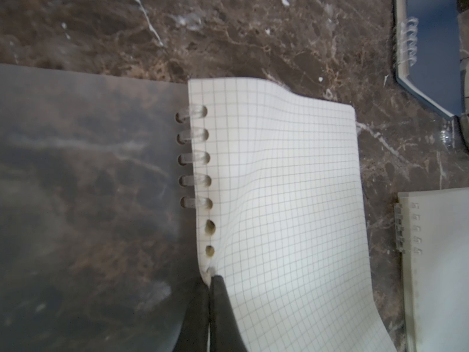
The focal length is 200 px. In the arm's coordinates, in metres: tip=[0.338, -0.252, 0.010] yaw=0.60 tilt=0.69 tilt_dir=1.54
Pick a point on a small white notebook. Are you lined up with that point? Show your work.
Small white notebook: pixel (286, 250)
Spot straight below the gripper: (202, 282)
Error right in the picture ≈ 0.053 m
Error up in the picture ≈ 0.010 m
Picture right, in the arm's axes = (cos(yaw), sin(yaw)) = (cos(0.60), sin(0.60)) = (0.825, 0.565)
Picture up, in the arm's axes = (-sin(yaw), cos(yaw)) = (-0.565, 0.825)
Move = error right × picture right + error up × picture up = 0.053 × (0.825, 0.565) + 0.010 × (-0.565, 0.825) = (0.038, 0.038) m
New position = tip + move = (0.338, -0.252) + (0.038, 0.038) = (0.376, -0.214) m
Length of the move = √(0.038² + 0.038²) = 0.054 m
Lined up (within 0.02 m)? 0.054 ≥ 0.02, so no
